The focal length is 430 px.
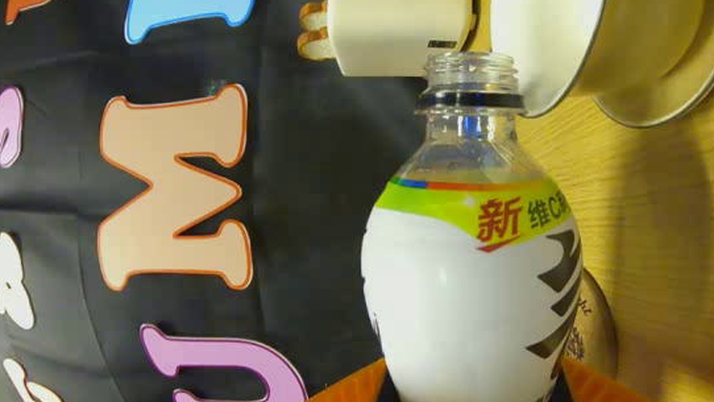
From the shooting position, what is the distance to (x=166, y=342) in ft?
2.283

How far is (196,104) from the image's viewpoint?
0.725 m

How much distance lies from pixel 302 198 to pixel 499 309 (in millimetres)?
647

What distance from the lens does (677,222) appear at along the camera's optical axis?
4.94 inches

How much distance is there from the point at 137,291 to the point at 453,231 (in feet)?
2.550

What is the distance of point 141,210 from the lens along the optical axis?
0.701 meters

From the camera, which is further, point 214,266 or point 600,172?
point 214,266

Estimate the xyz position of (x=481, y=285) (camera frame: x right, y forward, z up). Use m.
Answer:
(0.026, 0.085, -0.021)

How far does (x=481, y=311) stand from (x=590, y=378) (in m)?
0.056

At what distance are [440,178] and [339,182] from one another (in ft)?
2.061

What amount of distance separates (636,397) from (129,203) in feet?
2.618

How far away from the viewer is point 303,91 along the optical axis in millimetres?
727

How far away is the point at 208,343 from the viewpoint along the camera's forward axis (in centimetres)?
69.1

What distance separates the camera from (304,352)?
68.3 centimetres

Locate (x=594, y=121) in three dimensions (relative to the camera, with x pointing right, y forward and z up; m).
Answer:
(0.117, 0.183, 0.046)

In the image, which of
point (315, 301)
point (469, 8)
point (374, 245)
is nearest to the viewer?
point (374, 245)

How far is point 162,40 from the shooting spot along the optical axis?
729 millimetres

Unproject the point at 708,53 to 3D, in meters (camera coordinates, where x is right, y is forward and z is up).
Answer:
(0.099, 0.084, 0.051)

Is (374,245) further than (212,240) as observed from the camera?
No

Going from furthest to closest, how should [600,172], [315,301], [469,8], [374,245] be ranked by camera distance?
[315,301] > [469,8] > [600,172] > [374,245]

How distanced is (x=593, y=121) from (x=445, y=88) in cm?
12.9

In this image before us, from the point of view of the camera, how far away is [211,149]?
711 mm

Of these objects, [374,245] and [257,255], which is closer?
[374,245]
